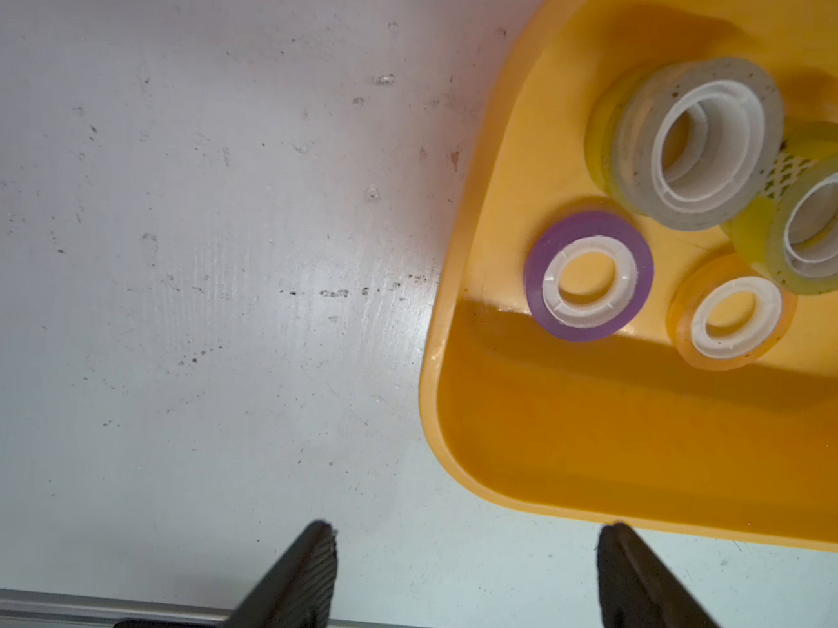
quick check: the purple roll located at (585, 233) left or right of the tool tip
Right
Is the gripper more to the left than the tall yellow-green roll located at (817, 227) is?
Yep
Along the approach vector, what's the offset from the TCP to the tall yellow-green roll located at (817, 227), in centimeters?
Roughly 9.1cm
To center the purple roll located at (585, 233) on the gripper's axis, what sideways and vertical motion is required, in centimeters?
Right: 4.8cm, then up: 3.5cm
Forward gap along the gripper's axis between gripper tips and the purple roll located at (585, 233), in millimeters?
Roughly 102mm
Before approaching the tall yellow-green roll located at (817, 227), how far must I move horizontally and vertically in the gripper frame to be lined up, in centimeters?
Right: 13.0cm, then up: 4.1cm
